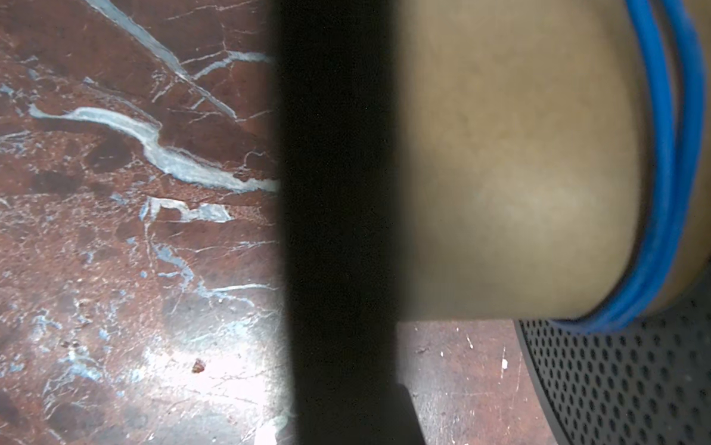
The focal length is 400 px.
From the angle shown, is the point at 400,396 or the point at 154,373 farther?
the point at 154,373

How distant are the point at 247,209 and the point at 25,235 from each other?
86mm

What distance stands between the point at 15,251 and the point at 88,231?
0.026m

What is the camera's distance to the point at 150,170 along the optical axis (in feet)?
0.589

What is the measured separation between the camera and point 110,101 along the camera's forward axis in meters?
0.172

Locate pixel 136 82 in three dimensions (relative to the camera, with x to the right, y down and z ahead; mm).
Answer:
(-94, -57, 173)

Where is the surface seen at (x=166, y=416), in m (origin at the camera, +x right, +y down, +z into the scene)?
(-0.085, 0.080, 0.196)

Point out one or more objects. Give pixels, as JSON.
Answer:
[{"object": "cardboard core", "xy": [519, 122]}, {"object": "blue cable", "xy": [666, 104]}]

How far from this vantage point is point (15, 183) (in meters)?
0.167

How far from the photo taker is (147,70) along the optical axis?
0.173 metres

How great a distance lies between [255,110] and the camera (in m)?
0.188

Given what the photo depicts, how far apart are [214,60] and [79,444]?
0.543 ft

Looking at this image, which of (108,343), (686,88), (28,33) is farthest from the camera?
(108,343)

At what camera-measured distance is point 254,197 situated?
0.632 ft

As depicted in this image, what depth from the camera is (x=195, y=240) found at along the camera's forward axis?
18.9 centimetres

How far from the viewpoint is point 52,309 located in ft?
0.583

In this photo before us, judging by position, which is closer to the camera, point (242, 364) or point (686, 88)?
point (686, 88)

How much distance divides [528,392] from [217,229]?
0.205 meters
